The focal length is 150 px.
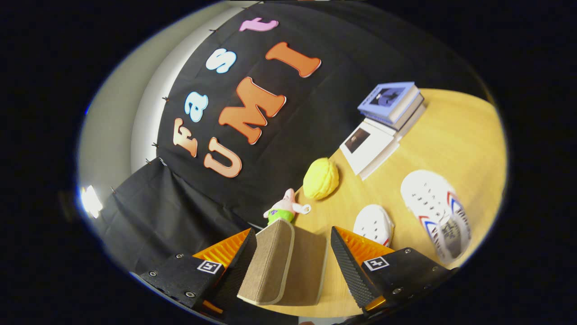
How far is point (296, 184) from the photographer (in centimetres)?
96.0

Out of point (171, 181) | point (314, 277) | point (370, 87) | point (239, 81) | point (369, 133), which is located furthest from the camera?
point (171, 181)

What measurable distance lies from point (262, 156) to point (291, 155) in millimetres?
183

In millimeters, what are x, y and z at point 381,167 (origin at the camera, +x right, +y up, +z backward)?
(251, 4, -366)

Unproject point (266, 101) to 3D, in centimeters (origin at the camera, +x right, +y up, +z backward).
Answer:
(-14.3, 41.8, -72.0)

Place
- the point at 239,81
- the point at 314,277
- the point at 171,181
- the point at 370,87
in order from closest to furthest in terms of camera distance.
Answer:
the point at 314,277, the point at 370,87, the point at 239,81, the point at 171,181

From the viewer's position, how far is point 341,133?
0.754m

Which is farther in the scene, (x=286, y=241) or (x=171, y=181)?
(x=171, y=181)

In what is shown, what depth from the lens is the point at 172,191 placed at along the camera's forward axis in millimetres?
889

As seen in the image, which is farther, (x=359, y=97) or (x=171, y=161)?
(x=171, y=161)

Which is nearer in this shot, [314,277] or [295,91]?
[314,277]

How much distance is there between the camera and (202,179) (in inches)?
40.77

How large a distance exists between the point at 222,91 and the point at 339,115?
2.324ft

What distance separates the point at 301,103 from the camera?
705 millimetres

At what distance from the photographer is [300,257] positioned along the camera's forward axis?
27.8 cm

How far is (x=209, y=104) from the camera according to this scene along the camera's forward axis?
29.91 inches

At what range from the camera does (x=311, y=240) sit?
33.8 centimetres

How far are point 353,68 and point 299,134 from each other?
1.762 ft

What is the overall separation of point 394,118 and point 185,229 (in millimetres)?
1293

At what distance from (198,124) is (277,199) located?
84.1cm

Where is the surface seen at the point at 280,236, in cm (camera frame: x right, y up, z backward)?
(-2.8, -17.2, -29.6)

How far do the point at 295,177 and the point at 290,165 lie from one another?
0.095 m

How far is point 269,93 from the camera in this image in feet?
2.278
